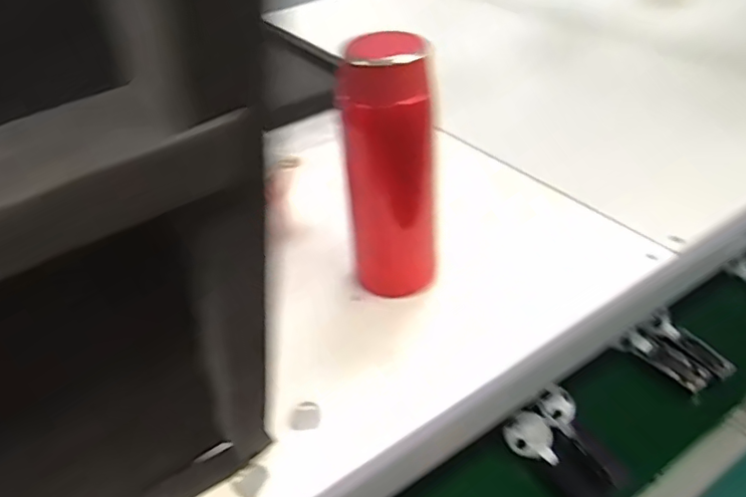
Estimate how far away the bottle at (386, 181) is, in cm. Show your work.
Edge pixels: (383, 31), (391, 299)
Actual size ≈ 18.1 cm
Apparent size = √((391 − 383)² + (299 − 31)²) = 268 px
Focal length ≈ 570 px
Distance from the camera = focal length × actual size / apparent size = 570 × 18.1 / 268 = 38.5 cm
